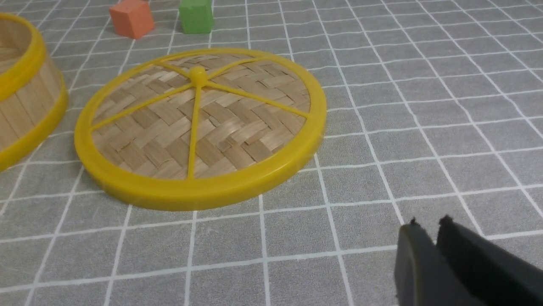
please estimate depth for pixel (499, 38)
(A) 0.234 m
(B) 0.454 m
(B) 0.454 m
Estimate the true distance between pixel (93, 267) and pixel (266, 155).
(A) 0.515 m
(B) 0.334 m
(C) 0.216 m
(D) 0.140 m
(D) 0.140 m
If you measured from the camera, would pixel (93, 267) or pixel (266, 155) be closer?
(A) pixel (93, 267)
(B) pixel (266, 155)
(A) pixel (93, 267)
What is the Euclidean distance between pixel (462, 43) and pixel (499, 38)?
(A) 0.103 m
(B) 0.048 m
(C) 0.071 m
(B) 0.048 m
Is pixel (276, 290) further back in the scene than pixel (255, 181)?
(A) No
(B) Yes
(A) No
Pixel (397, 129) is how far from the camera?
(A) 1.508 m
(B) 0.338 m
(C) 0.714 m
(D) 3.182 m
(B) 0.338 m
